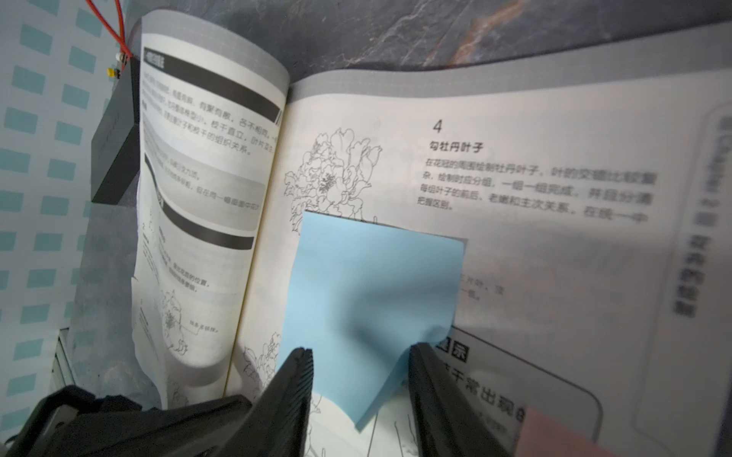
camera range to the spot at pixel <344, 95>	13 cm
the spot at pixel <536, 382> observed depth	8 cm
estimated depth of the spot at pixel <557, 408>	8 cm
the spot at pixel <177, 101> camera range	12 cm
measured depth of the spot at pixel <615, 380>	7 cm
